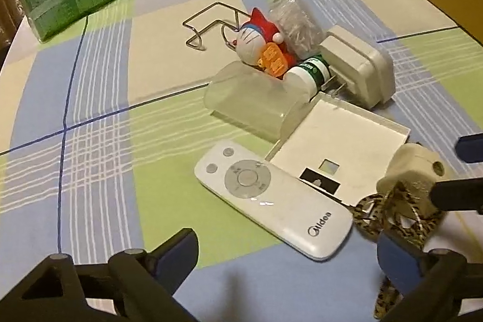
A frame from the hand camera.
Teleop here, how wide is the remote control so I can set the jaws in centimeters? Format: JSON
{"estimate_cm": 4.2}
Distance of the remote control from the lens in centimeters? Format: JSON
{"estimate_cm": 22.6}
